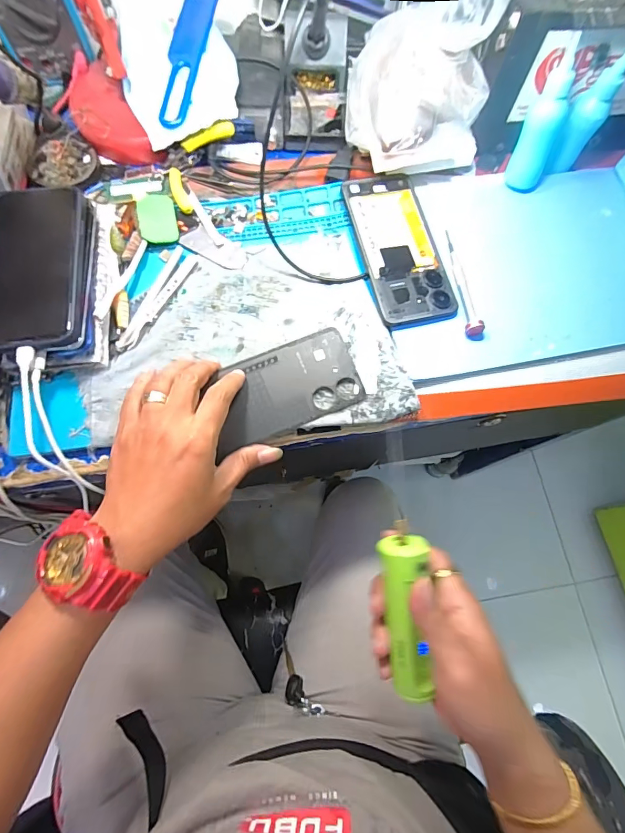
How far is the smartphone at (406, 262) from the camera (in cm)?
39.9
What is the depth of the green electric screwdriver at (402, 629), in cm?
29.9
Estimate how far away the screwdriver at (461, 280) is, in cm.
39.6
